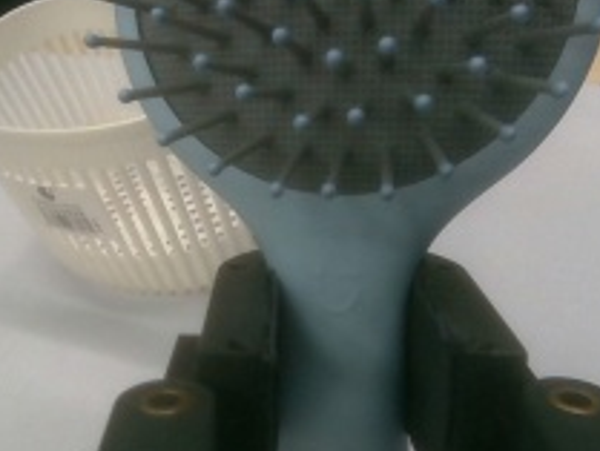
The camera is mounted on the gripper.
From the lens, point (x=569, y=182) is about 31.3 cm away.
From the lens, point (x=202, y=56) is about 8.3 cm away.
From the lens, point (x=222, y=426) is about 7.5 cm away.
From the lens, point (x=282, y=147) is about 8.8 cm away.
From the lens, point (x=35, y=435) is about 25.2 cm away.
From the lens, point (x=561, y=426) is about 6.5 cm away.
